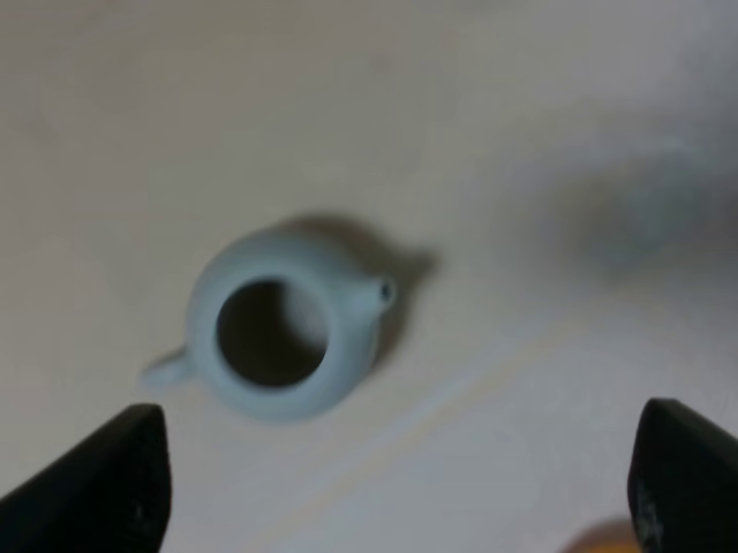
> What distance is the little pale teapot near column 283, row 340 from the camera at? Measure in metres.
0.342 m
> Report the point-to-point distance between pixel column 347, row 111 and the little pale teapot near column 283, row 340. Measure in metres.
0.118 m
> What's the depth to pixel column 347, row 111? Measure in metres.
0.350 m
